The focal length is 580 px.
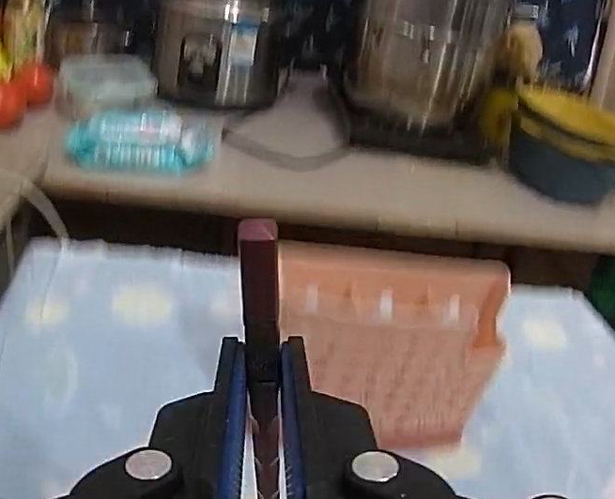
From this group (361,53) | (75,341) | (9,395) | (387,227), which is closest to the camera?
(9,395)

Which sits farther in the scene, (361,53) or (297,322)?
(361,53)

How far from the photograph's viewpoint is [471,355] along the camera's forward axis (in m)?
0.41

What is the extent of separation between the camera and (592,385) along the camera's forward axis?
1.842 ft

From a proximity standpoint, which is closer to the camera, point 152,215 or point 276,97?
point 152,215

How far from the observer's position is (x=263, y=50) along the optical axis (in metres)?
0.96

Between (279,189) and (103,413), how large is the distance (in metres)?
0.44

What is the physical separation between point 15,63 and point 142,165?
45.2 centimetres

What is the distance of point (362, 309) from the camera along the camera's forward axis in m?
0.37

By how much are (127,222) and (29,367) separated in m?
0.39

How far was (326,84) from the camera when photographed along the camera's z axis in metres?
1.27

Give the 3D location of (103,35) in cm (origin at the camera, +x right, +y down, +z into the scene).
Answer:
(-39.8, -41.9, 102.7)

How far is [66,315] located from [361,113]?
649 millimetres

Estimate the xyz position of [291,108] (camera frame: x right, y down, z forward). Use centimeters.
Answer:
(-2.9, -27.1, 108.6)

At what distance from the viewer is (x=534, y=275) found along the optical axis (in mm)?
995

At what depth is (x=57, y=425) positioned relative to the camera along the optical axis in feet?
1.29

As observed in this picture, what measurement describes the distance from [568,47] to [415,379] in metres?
1.04

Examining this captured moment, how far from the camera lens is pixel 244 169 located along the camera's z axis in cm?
81.4

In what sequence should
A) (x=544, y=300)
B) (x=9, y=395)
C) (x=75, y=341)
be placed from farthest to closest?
(x=544, y=300) → (x=75, y=341) → (x=9, y=395)

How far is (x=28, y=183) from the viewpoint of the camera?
0.63m

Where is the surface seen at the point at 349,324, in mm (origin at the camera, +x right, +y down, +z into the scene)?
(28, 49, 374)

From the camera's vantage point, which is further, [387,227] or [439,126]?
[439,126]

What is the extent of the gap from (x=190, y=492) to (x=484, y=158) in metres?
0.98
